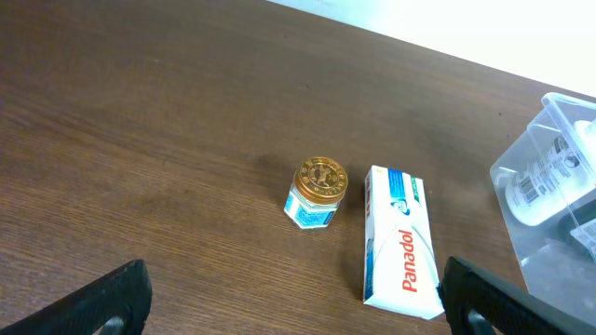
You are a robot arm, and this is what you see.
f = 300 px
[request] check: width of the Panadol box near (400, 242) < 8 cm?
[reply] yes
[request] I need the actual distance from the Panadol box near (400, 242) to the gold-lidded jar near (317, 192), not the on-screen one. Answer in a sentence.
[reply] The real-world distance between the Panadol box near (400, 242) and the gold-lidded jar near (317, 192) is approximately 7.7 cm.
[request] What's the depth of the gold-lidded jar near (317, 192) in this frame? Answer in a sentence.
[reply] Along the camera's viewing axis, the gold-lidded jar near (317, 192) is 21.7 cm out.
